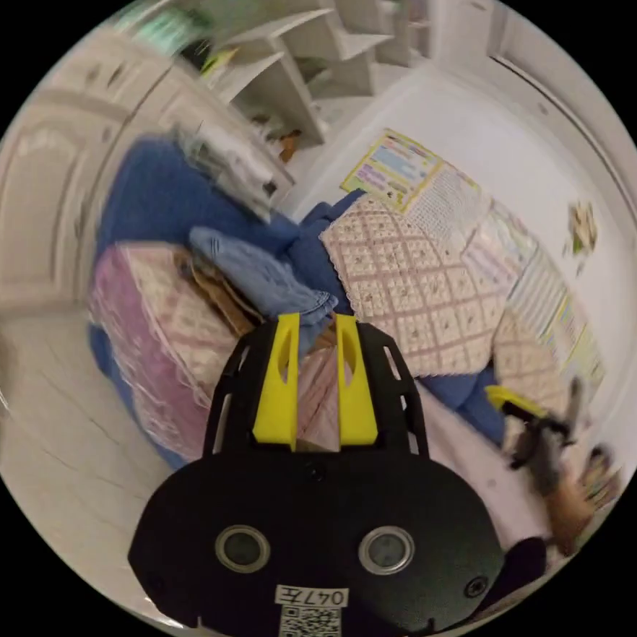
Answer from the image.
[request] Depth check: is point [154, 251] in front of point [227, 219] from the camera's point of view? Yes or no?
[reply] Yes
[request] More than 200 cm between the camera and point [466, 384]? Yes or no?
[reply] No
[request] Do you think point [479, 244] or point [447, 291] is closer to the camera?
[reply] The closer one is point [447, 291].
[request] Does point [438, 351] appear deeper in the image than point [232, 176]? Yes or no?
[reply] Yes
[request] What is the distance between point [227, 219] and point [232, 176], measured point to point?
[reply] My estimate is 19.6 cm.
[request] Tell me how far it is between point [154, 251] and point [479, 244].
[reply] Roughly 230.0 cm.
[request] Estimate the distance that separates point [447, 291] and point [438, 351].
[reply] 37.9 cm or so.
